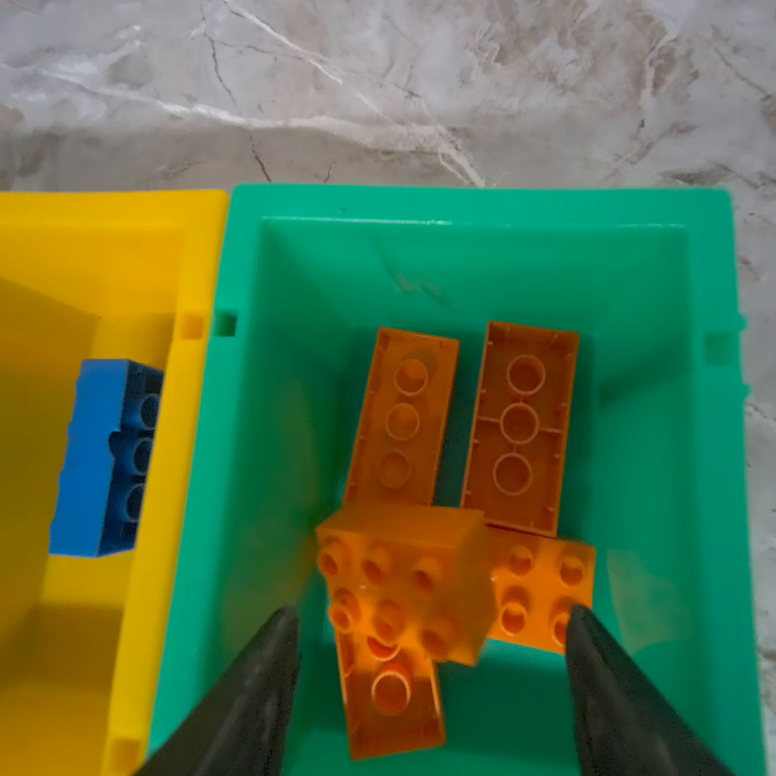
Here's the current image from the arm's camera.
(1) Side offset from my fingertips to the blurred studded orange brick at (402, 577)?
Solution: 0.8 centimetres left
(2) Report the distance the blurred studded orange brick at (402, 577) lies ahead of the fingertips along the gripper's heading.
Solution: 1.5 centimetres
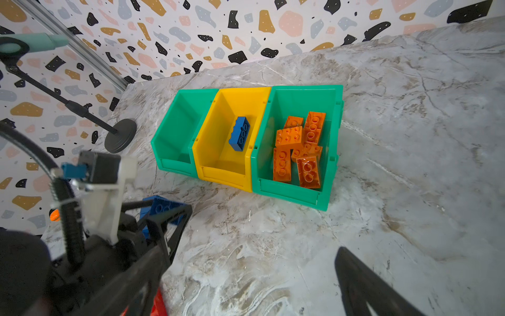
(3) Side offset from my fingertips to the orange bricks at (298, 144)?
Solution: 8.5 centimetres right
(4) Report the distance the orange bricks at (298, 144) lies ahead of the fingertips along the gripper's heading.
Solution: 22.1 centimetres
